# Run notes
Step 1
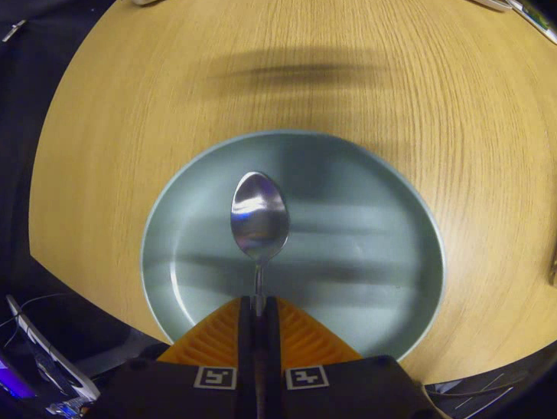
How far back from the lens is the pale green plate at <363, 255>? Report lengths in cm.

about 15.6 cm

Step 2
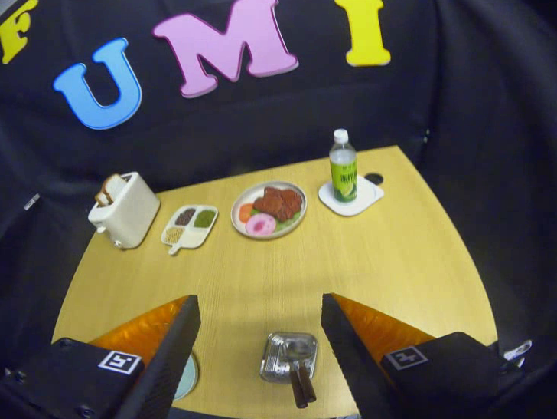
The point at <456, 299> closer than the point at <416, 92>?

yep

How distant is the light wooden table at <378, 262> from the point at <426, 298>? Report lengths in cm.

about 14.2 cm

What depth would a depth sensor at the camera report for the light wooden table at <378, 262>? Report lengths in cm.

about 49.1 cm

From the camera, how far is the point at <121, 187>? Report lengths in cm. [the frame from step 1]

about 21.5 cm

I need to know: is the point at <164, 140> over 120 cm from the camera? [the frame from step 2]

nope

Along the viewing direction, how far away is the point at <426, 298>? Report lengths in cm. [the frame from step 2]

about 39.5 cm

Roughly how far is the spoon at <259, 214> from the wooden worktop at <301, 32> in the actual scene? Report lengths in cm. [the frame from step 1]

about 18.9 cm

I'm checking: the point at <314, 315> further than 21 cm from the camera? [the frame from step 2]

yep

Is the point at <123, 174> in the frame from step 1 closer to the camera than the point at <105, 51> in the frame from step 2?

yep

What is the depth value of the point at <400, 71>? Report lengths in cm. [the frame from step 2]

about 64.9 cm

